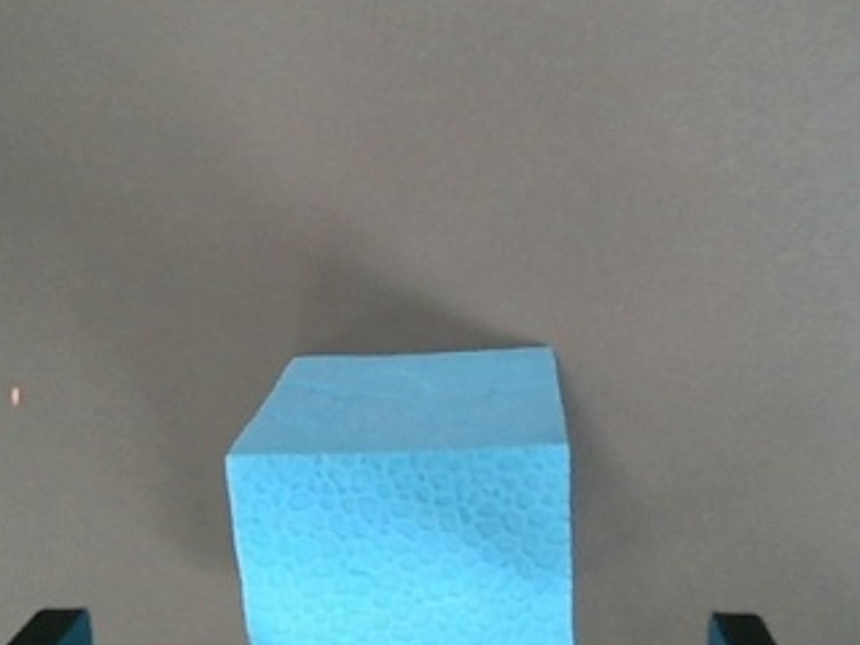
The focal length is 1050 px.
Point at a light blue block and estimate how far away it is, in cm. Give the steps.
Location: (404, 563)
Edge pixels: (237, 559), (573, 547)
Apparent size = sqrt((573 - 237)^2 + (559 - 547)^2) = 336 px
Real size ≈ 5.8 cm
Depth = focal length * real size / apparent size = 1050 * 5.8 / 336 = 18.1 cm
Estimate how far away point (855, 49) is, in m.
0.219
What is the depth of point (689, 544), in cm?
24.3
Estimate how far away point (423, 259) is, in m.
0.231
